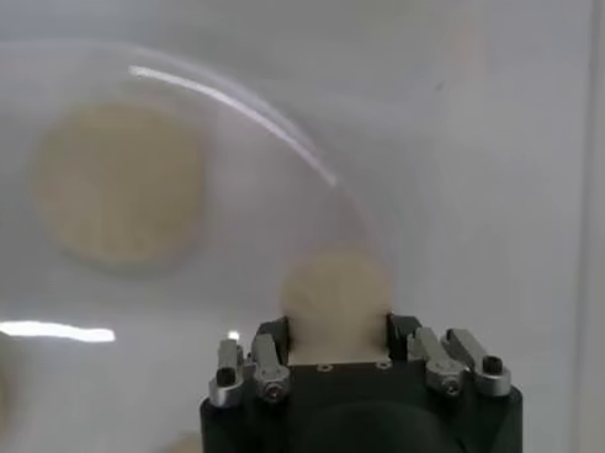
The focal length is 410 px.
1. how much further is pixel (542, 234) than pixel (306, 73) from the cam
[A] 5.7 centimeters
[B] 9.0 centimeters
[C] 3.7 centimeters
[D] 2.3 centimeters
A
2. how much further is pixel (397, 218) than pixel (85, 148) from the cam
[A] 40.3 centimeters
[B] 12.4 centimeters
[C] 22.4 centimeters
[D] 6.9 centimeters
D
3. how much further is pixel (574, 216) than pixel (314, 91) from the cam
[A] 12.5 centimeters
[B] 6.8 centimeters
[C] 3.7 centimeters
[D] 2.0 centimeters
B
4. How far away does pixel (173, 307) sit from the point where this was shot?
[A] 34.0 centimeters
[B] 23.4 centimeters
B
5. Checking: how far is pixel (397, 218) from pixel (314, 91)?
[A] 10.3 centimeters
[B] 31.9 centimeters
[C] 56.1 centimeters
[D] 18.2 centimeters
A
